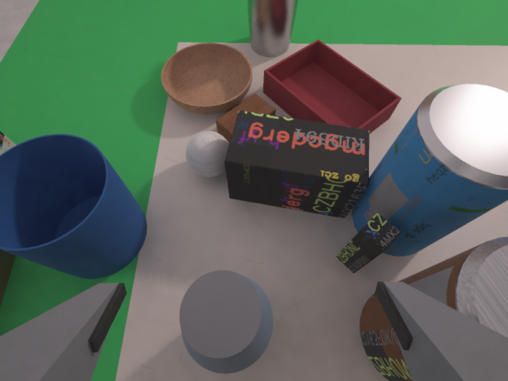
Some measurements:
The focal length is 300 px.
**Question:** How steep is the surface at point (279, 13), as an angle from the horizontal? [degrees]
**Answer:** 88°

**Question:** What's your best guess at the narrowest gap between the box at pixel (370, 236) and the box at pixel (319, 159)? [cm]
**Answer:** 2 cm

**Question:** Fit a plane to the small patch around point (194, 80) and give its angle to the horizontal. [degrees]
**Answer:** 0°

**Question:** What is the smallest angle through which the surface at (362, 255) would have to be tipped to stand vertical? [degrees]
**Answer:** 0°

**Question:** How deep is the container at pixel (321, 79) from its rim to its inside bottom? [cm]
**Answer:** 3 cm

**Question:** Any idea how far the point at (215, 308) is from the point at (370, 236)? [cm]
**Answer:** 11 cm

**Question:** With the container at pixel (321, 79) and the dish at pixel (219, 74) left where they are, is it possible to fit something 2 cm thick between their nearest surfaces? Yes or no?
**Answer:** no

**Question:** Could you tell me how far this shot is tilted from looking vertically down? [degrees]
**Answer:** 28°

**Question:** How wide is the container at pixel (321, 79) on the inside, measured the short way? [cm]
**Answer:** 7 cm

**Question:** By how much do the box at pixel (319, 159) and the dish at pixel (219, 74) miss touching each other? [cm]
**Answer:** 5 cm

